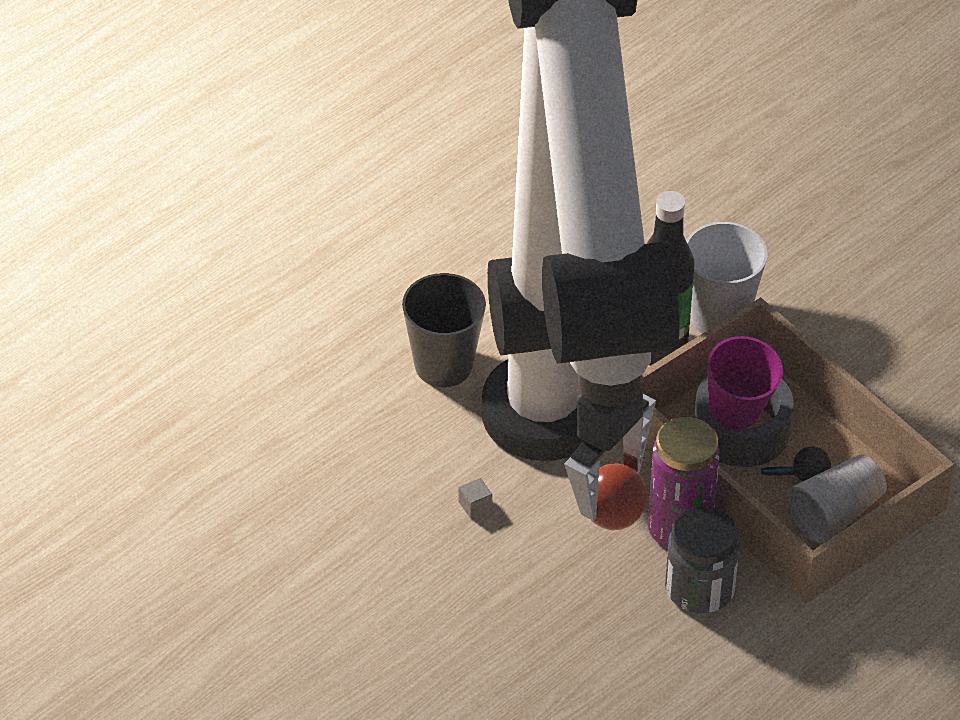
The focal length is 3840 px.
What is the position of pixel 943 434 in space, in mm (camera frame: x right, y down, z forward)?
(497, 80, 4125)

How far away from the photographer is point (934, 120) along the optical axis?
4.438 metres

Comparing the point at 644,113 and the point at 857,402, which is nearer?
the point at 857,402

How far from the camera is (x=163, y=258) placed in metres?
4.281

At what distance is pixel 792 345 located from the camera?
4.133 metres

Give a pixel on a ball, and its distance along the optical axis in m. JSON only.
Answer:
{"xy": [810, 462], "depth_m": 4.040}

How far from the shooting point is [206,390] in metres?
4.154

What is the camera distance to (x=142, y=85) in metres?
4.460

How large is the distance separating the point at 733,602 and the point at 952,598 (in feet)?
0.746

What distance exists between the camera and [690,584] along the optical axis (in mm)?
3923

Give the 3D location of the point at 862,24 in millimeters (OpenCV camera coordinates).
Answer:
(452, -396, 4542)

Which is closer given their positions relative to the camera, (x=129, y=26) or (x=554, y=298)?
(x=554, y=298)

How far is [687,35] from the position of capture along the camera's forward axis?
178.18 inches

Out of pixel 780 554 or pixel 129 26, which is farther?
pixel 129 26

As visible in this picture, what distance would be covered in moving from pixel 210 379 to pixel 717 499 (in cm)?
57.3

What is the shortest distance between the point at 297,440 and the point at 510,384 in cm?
23.7

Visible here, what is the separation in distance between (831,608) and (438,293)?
21.81 inches

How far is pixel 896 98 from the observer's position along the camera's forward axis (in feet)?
14.635
